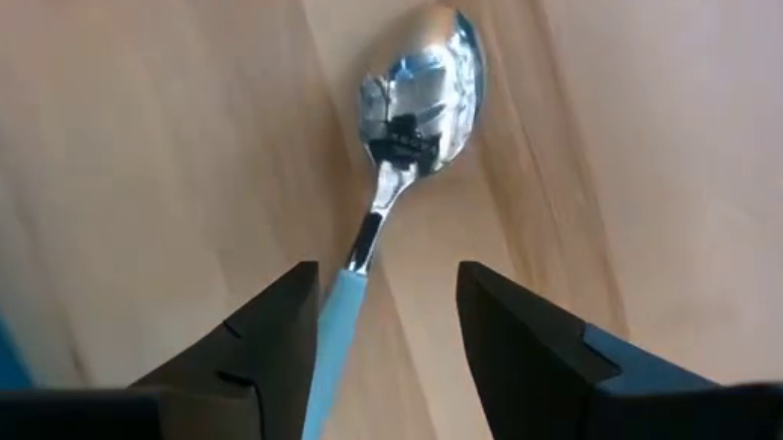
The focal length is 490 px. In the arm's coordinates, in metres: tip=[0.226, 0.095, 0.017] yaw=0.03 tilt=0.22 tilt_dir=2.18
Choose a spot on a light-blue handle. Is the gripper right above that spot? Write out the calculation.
Light-blue handle: at (343, 304)
Where the gripper would land: (404, 257)
Gap right in the image ≈ -0.015 m
Gap up in the image ≈ -0.011 m
Image right, in the arm's axes = (cos(yaw), sin(yaw)) = (cos(0.03), sin(0.03)) = (1.000, 0.030)
Image up, in the arm's axes = (-sin(yaw), cos(yaw)) = (-0.030, 1.000)
Move = gap right × image right + gap up × image up = -0.015 × (1.000, 0.030) + (-0.011) × (-0.030, 1.000) = (-0.015, -0.011) m
Target = tip + move = (0.226, 0.095) + (-0.015, -0.011) = (0.211, 0.084) m
Distance to move = √((-0.015)² + (-0.011)²) = 0.019 m
Lined up (within 0.02 m)? 0.019 < 0.02, so yes
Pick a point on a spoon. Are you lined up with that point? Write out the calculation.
Spoon: at (420, 92)
Where the gripper would land: (404, 257)
Gap right in the image ≈ 0.003 m
Gap up in the image ≈ 0.043 m
Image right, in the arm's axes = (cos(yaw), sin(yaw)) = (cos(0.03), sin(0.03)) = (1.000, 0.030)
Image up, in the arm's axes = (-sin(yaw), cos(yaw)) = (-0.030, 1.000)
Move = gap right × image right + gap up × image up = 0.003 × (1.000, 0.030) + 0.043 × (-0.030, 1.000) = (0.002, 0.043) m
Target = tip + move = (0.226, 0.095) + (0.002, 0.043) = (0.228, 0.138) m
Distance to move = √(0.002² + 0.043²) = 0.043 m
Lined up (within 0.02 m)? 0.043 ≥ 0.02, so no
